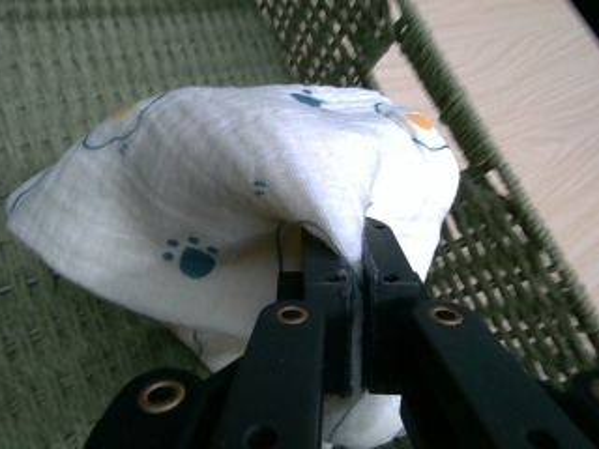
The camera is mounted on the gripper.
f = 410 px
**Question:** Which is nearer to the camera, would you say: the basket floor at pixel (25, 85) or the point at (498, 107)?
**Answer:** The basket floor at pixel (25, 85)

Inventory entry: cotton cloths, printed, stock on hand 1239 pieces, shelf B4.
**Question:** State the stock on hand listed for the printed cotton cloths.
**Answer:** The stock on hand is 1239 pieces.

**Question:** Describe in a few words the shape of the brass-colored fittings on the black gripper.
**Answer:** Round, like rings

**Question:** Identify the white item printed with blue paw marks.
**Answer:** It is a piece of soft fabric, such as a cloth.

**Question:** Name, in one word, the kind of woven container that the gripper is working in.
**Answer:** Basket

